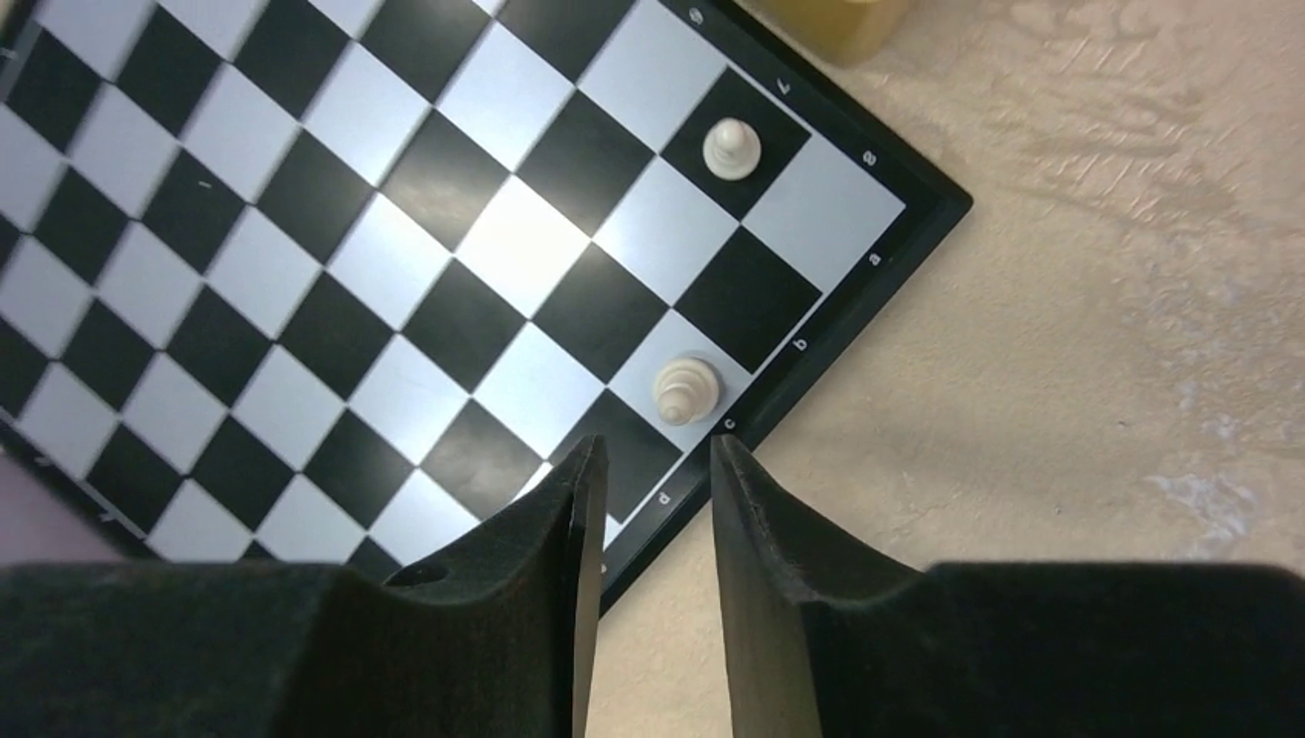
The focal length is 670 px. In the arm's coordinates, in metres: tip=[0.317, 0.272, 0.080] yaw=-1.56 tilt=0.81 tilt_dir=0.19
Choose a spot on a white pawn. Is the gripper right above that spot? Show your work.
White pawn: pixel (731, 146)
Spot straight below the gripper: (691, 413)
Error right in the picture ~ 0.012 m
Error up in the picture ~ 0.076 m
Picture right, in the arm's axes = (cos(yaw), sin(yaw)) = (cos(-1.56), sin(-1.56)) = (0.011, -1.000)
Picture up, in the arm's axes = (-sin(yaw), cos(yaw)) = (1.000, 0.011)
Move = error right * picture right + error up * picture up = 0.012 * (0.011, -1.000) + 0.076 * (1.000, 0.011) = (0.076, -0.011) m
New position = tip + move = (0.317, 0.272) + (0.076, -0.011) = (0.393, 0.261) m
Distance to move = sqrt(0.076**2 + (-0.011)**2) = 0.077 m
Lined up (within 0.02 m)? 0.077 >= 0.02, so no
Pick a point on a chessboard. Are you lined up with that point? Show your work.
Chessboard: pixel (382, 237)
Spot straight below the gripper: (691, 413)
Error right in the picture ~ -0.098 m
Error up in the picture ~ 0.054 m
Picture right, in the arm's axes = (cos(yaw), sin(yaw)) = (cos(-1.56), sin(-1.56)) = (0.011, -1.000)
Picture up, in the arm's axes = (-sin(yaw), cos(yaw)) = (1.000, 0.011)
Move = error right * picture right + error up * picture up = -0.098 * (0.011, -1.000) + 0.054 * (1.000, 0.011) = (0.053, 0.099) m
New position = tip + move = (0.317, 0.272) + (0.053, 0.099) = (0.370, 0.371) m
Distance to move = sqrt(0.053**2 + 0.099**2) = 0.112 m
Lined up (within 0.02 m)? 0.112 >= 0.02, so no
